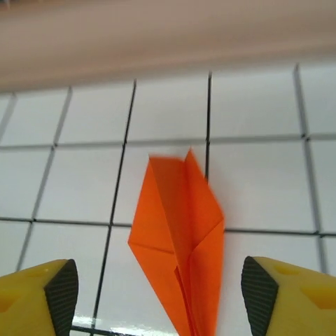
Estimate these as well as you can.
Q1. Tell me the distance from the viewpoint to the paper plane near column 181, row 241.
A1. around 0.257 meters

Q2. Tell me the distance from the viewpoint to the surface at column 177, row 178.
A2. around 0.291 meters

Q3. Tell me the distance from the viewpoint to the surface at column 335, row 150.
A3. around 0.280 meters

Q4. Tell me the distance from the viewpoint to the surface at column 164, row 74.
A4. around 0.372 meters

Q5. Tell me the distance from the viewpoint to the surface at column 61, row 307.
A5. around 0.078 meters

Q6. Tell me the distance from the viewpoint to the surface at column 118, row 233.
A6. around 0.287 meters

